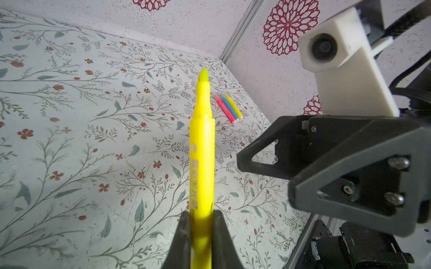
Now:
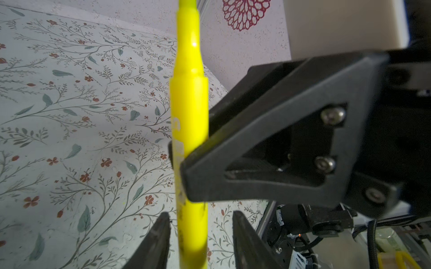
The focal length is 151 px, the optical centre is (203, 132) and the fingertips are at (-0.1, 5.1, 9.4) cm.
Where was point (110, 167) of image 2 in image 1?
[160, 169]
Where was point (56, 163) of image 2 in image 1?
[122, 159]
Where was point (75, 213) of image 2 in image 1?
[133, 204]
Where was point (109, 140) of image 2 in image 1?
[160, 145]
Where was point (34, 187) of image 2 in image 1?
[106, 176]
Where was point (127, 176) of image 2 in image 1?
[172, 179]
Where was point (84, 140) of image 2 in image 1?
[141, 142]
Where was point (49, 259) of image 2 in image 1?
[114, 239]
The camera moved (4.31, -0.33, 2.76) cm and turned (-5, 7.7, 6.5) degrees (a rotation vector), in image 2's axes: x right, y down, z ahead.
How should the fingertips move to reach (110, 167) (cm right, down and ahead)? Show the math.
In image 1: (160, 169)
Lens distortion: small
Without the rotation = (160, 169) rotated by (5, -7.7, -6.5) degrees = (142, 163)
Shift in x = 142 - 110 = 32 px
Pixels from centre = 142 - 203 = -61 px
Depth = (focal length * move right - pixels from centre * move ahead) / shift = (151 * 4.31 - (-61) * 2.76) / 32 = (650.81 - (-168.36)) / 32 = 819.17 / 32 = 25.6 cm
Right of the camera ≈ -15.5 cm
Down from the camera ≈ 5.4 cm
From the fingertips = (right, down, depth) - fingertips = (-15.5, 5.4, 25.6) - (-0.1, 5.1, 9.4) = (-15.4, 0.3, 16.2) cm
Between the fingers? no
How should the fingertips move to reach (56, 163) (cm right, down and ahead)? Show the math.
In image 1: (122, 159)
Lens distortion: small
Without the rotation = (122, 159) rotated by (5, -7.7, -6.5) degrees = (98, 158)
Shift in x = 98 - 56 = 42 px
Pixels from centre = 98 - 203 = -105 px
Depth = (focal length * move right - pixels from centre * move ahead) / shift = (151 * 4.31 - (-105) * 2.76) / 42 = (650.81 - (-289.8)) / 42 = 940.61 / 42 = 22.4 cm
Right of the camera ≈ -21.6 cm
Down from the camera ≈ 4.3 cm
From the fingertips = (right, down, depth) - fingertips = (-21.6, 4.3, 22.4) - (-0.1, 5.1, 9.4) = (-21.5, -0.8, 13.0) cm
Between the fingers? no
